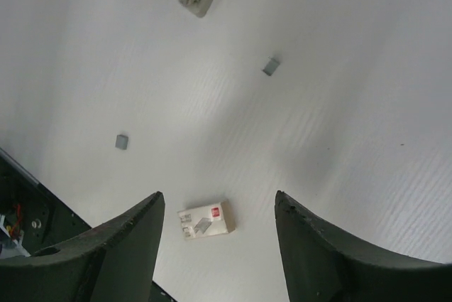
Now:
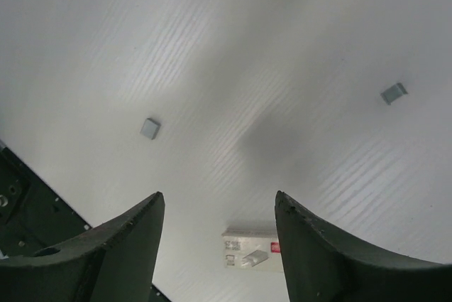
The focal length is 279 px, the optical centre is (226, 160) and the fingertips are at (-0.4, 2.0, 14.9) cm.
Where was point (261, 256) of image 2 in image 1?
[206, 222]
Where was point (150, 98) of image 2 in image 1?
[118, 119]
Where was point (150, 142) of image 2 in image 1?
[122, 152]
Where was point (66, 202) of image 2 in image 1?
[78, 215]
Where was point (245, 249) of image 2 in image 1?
[195, 219]
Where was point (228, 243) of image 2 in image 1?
[182, 217]
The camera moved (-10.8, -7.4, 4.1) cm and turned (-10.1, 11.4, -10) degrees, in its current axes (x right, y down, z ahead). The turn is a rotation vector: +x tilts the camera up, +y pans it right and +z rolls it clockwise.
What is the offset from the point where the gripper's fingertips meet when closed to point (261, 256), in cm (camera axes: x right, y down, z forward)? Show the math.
In image 1: (206, 222)
Lens distortion: small
Without the rotation = (206, 222) rotated by (10.1, -11.4, 10) degrees = (143, 164)
Disparity in x = 143 − 261 = -118 px
Pixels from centre = 143 − 226 = -83 px
Depth = (focal length × move right − pixels from centre × move ahead) / disparity = (279 × (-10.8) − (-83) × 4.1) / (-118) = (-3013.2 − (-340.3)) / (-118) = -2672.9 / (-118) = 22.7 cm
Right of the camera = (x − centre x) × depth / focal length = (261 − 226) × 22.7 / 279 = 2.8 cm
Down from the camera = (y − centre y) × depth / focal length = (256 − 160) × 22.7 / 279 = 7.8 cm
From the fingertips = (right, down, depth) − fingertips = (2.8, 7.8, 22.7) − (-0.4, 2.0, 14.9) = (3.2, 5.8, 7.8) cm
If I closed now, would that point be between the fingertips? no
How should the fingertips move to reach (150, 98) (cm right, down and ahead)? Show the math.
In image 1: (118, 119)
Lens distortion: small
Without the rotation = (118, 119) rotated by (10.1, -11.4, 10) degrees = (55, 33)
Disparity in x = 55 − 150 = -95 px
Pixels from centre = 55 − 226 = -171 px
Depth = (focal length × move right − pixels from centre × move ahead) / disparity = (279 × (-10.8) − (-171) × 4.1) / (-95) = (-3013.2 − (-701.1)) / (-95) = -2312.1 / (-95) = 24.3 cm
Right of the camera = (x − centre x) × depth / focal length = (150 − 226) × 24.3 / 279 = -6.6 cm
Down from the camera = (y − centre y) × depth / focal length = (98 − 160) × 24.3 / 279 = -5.4 cm
From the fingertips = (right, down, depth) − fingertips = (-6.6, -5.4, 24.3) − (-0.4, 2.0, 14.9) = (-6.2, -7.4, 9.4) cm
If I closed now, would that point be between the fingertips? no
